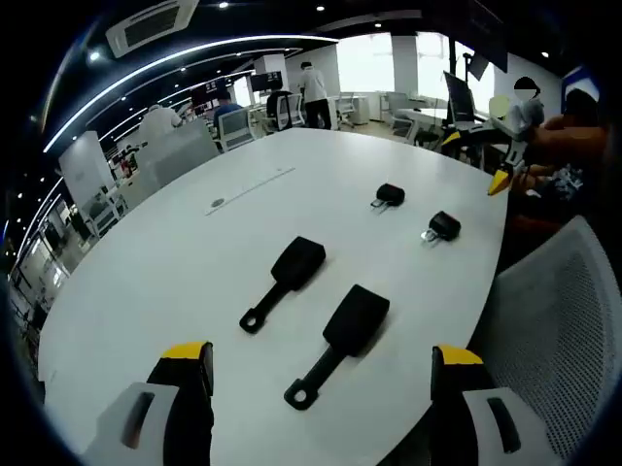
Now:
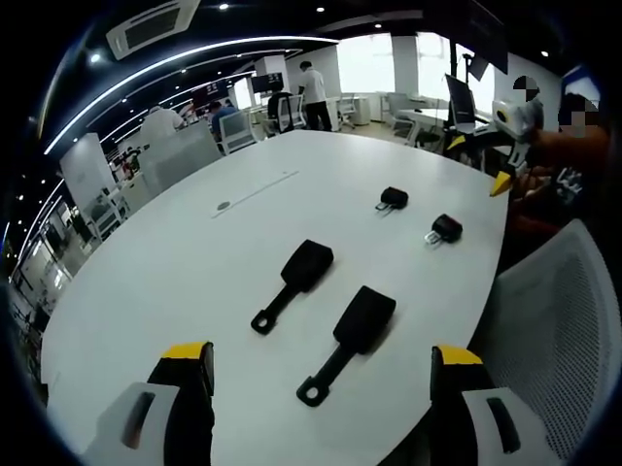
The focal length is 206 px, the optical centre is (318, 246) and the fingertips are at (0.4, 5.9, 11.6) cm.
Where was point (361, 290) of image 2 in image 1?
[352, 289]
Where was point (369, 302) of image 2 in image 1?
[362, 302]
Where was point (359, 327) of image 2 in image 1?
[350, 328]
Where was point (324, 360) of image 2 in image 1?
[313, 362]
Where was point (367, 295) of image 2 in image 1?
[360, 294]
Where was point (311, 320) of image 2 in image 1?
[301, 319]
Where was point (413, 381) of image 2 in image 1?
[410, 382]
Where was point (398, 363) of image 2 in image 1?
[393, 365]
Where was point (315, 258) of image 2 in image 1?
[306, 256]
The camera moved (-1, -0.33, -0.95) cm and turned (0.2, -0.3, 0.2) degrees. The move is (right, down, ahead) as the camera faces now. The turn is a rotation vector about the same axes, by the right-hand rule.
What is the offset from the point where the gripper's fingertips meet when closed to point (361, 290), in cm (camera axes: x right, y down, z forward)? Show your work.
Match in image 1: (352, 289)
Lens distortion: small
Corrected for the turn = (352, 289) rotated by (-0.2, 0.3, -0.2) degrees = (353, 290)
Shift in x = 353 - 361 = -8 px, too small to triangulate
Estimated depth ≈ 23.8 cm
Right of the camera ≈ 5.1 cm
Down from the camera ≈ 5.3 cm
From the fingertips = (right, down, depth) - fingertips = (5.1, 5.3, 23.8) - (0.4, 5.9, 11.6) = (4.7, -0.6, 12.2) cm
Would the fingertips close on that exact spot? no
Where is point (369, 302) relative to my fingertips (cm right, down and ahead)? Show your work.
Match in image 1: (362, 302)
Lens distortion: small
Corrected for the turn = (362, 302) rotated by (-0.2, 0.3, -0.2) degrees = (363, 303)
Shift in x = 363 - 369 = -6 px, too small to triangulate
Estimated depth ≈ 22.3 cm
Right of the camera ≈ 5.8 cm
Down from the camera ≈ 6.3 cm
From the fingertips = (right, down, depth) - fingertips = (5.8, 6.3, 22.3) - (0.4, 5.9, 11.6) = (5.4, 0.4, 10.7) cm
Would the fingertips close on that exact spot? no
